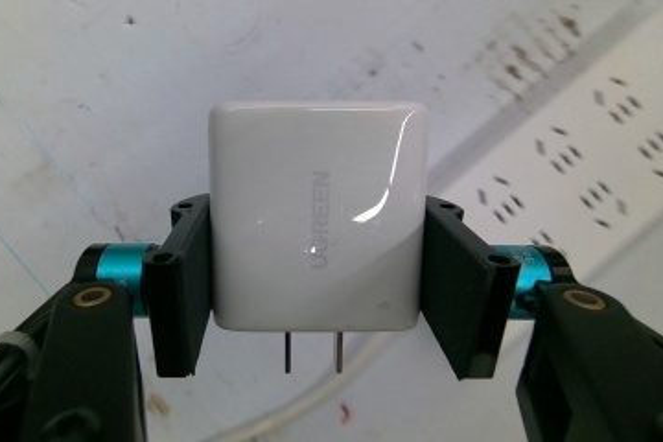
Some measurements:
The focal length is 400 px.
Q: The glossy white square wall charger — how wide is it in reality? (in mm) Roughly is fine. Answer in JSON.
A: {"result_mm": 49}
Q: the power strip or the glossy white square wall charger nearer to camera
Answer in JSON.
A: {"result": "glossy white square wall charger"}
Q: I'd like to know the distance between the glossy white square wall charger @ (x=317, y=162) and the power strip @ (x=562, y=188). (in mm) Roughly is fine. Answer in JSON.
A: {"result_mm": 194}
